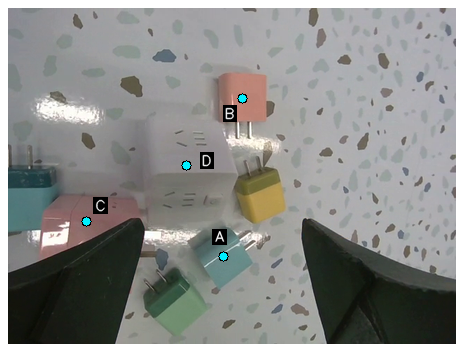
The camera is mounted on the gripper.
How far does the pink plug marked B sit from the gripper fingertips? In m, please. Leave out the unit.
0.132
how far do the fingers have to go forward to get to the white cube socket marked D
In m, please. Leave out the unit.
0.045
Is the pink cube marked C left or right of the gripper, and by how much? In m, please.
left 0.091
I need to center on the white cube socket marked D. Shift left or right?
left
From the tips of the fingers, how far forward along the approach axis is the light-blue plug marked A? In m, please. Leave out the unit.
0.035
